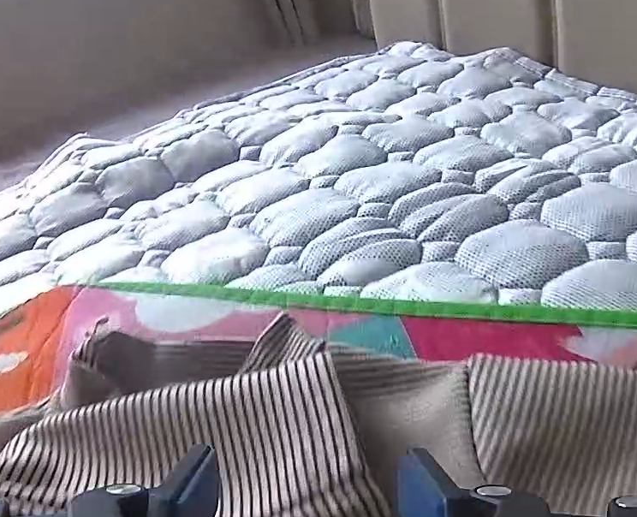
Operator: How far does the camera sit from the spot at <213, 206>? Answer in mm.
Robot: 488 millimetres
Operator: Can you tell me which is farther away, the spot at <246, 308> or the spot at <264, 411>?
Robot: the spot at <246, 308>
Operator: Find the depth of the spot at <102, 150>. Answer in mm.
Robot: 630 millimetres
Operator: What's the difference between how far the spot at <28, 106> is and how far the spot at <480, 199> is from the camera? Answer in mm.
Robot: 962 millimetres
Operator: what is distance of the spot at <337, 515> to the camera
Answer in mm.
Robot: 195 millimetres
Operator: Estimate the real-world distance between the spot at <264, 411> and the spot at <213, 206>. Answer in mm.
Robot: 281 millimetres
